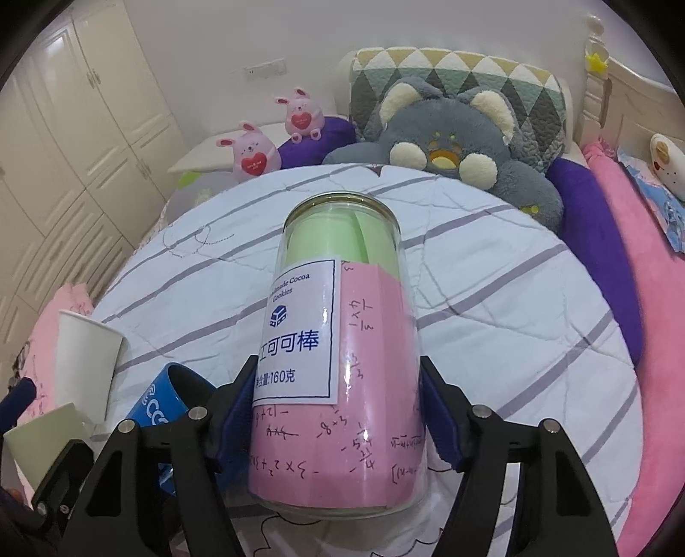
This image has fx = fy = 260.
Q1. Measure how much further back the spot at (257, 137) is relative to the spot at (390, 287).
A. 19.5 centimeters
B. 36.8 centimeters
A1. B

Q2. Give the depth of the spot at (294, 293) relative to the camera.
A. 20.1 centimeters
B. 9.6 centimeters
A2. B

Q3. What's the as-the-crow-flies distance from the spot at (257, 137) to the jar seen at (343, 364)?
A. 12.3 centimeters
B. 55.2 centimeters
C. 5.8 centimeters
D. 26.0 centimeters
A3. B

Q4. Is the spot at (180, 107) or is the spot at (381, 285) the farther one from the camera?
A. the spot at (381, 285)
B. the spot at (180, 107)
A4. B

